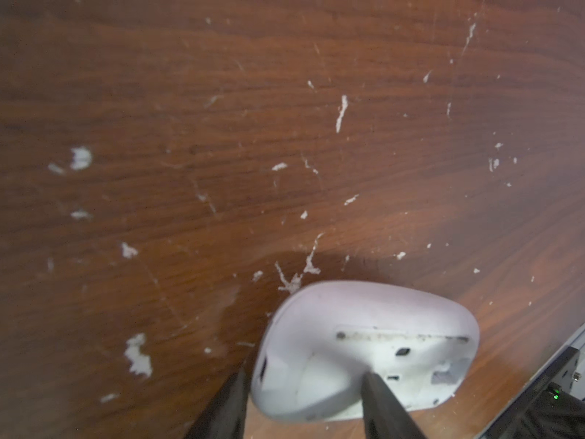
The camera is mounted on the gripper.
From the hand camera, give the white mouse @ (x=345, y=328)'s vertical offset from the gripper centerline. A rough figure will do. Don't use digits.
Two centimetres up
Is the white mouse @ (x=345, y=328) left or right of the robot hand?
Right
